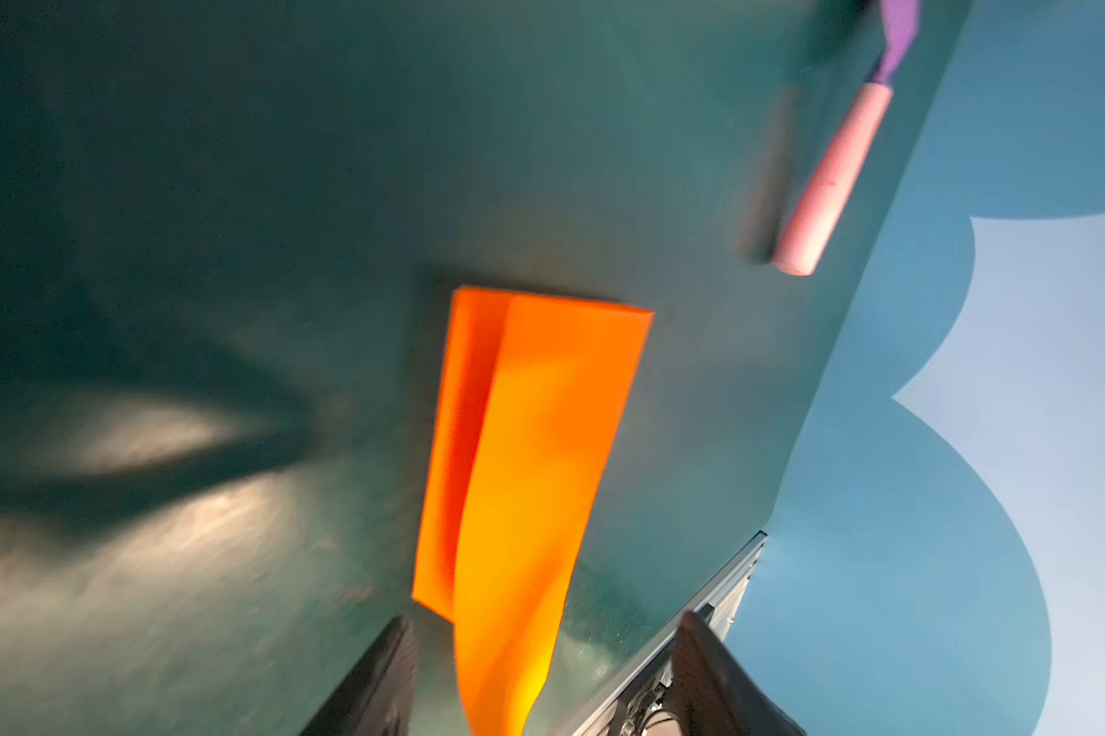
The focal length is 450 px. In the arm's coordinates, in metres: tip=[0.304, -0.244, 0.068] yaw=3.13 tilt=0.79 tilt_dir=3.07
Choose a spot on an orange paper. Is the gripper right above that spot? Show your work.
Orange paper: pixel (542, 357)
Going straight down, the gripper lands at: (390, 473)
Gap right in the picture ≈ 0.057 m
Gap up in the picture ≈ 0.017 m
Picture right, in the arm's axes = (cos(yaw), sin(yaw)) = (cos(3.13), sin(3.13)) = (-1.000, 0.012)
Picture up, in the arm's axes = (-sin(yaw), cos(yaw)) = (-0.012, -1.000)
Move = gap right × picture right + gap up × picture up = 0.057 × (-1.000, 0.012) + 0.017 × (-0.012, -1.000) = (-0.057, -0.016) m
Target = tip + move = (0.304, -0.244) + (-0.057, -0.016) = (0.247, -0.260) m
Length of the move = √((-0.057)² + (-0.016)²) = 0.059 m
Lined up (within 0.02 m)? 0.059 ≥ 0.02, so no
